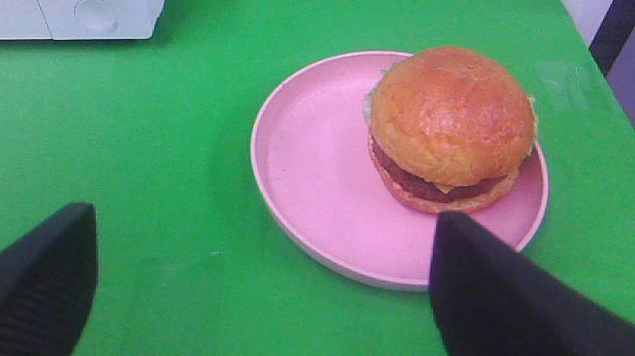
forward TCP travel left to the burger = 20.3 cm
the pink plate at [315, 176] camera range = 42.3 cm
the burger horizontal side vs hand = right
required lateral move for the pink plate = right
